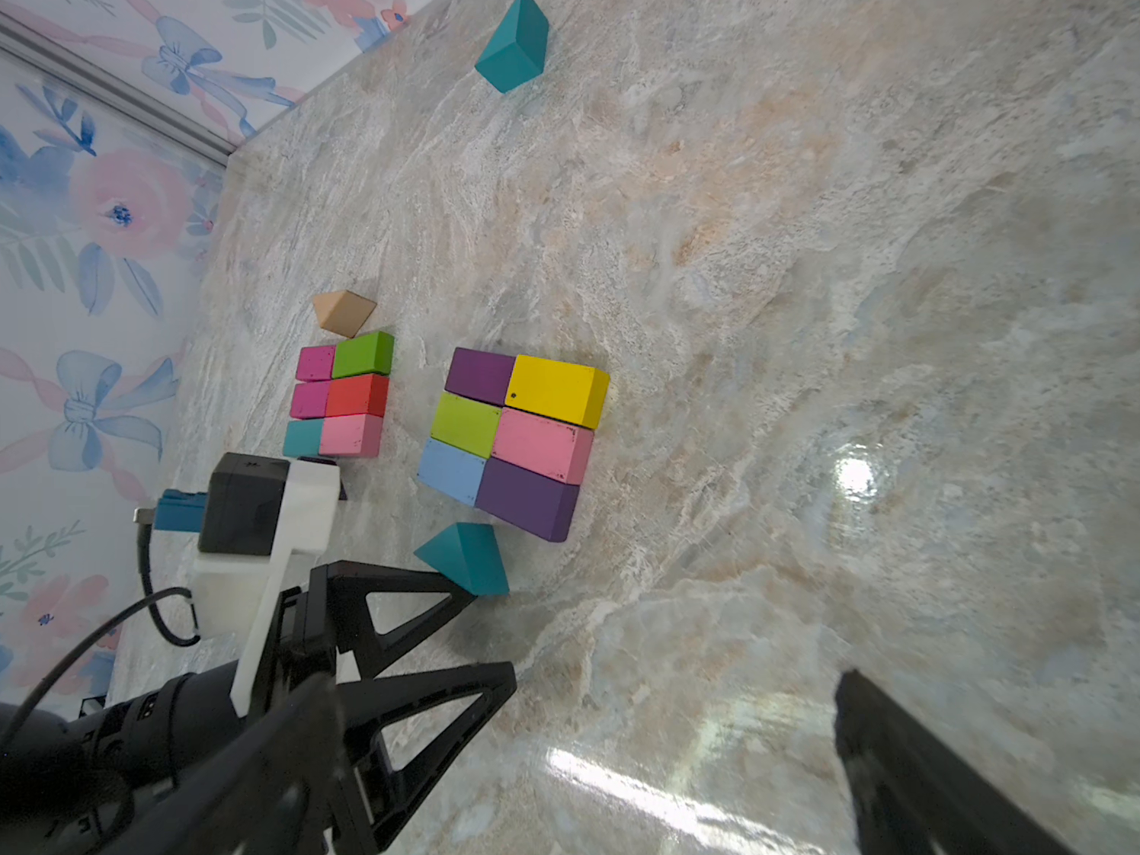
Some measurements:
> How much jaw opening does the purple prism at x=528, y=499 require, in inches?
approx. 1.1in
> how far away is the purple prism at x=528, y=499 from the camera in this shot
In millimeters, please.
approx. 285mm
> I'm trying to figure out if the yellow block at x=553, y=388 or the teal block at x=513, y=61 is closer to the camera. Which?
the yellow block
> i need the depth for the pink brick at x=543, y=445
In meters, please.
approx. 0.286m
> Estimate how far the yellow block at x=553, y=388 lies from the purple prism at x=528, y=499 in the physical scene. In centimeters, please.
approx. 6.0cm
